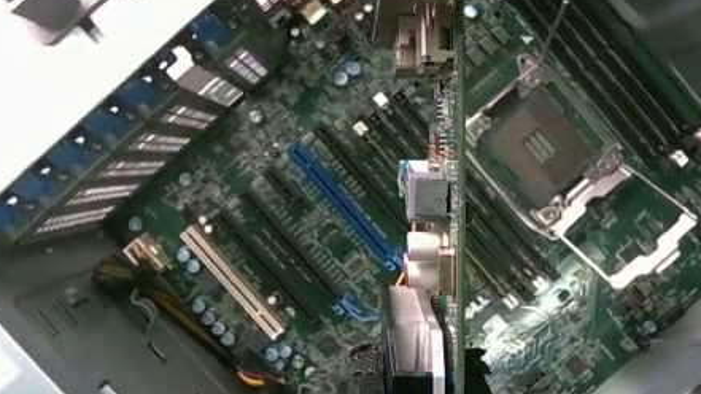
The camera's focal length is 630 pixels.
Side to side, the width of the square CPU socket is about 5.8cm.
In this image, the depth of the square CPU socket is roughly 39.1cm.
